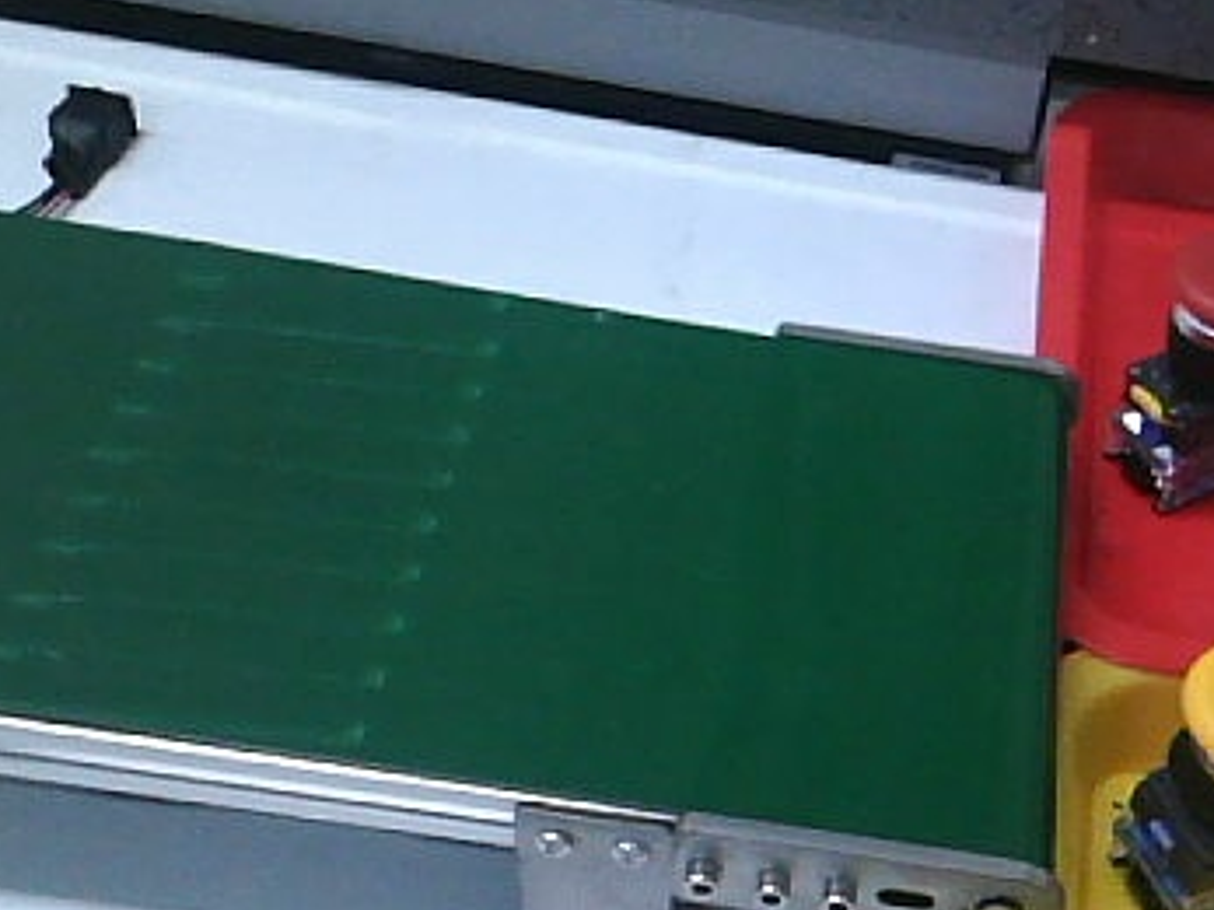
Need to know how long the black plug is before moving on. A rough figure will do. around 4 cm
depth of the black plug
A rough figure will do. around 56 cm
